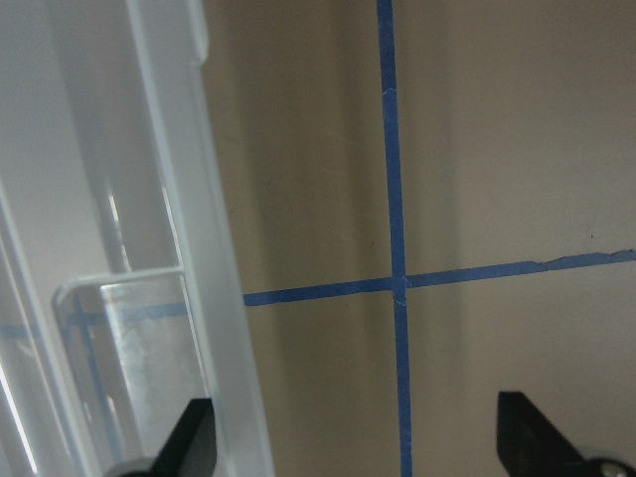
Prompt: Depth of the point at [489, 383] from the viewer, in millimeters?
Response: 376 mm

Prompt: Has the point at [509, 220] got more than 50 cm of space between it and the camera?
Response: no

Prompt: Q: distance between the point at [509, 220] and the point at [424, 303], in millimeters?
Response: 88 mm

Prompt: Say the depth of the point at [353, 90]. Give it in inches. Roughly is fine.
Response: 12 in

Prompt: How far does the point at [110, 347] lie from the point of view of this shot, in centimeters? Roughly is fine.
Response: 34 cm

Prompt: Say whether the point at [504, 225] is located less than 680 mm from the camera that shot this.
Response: yes

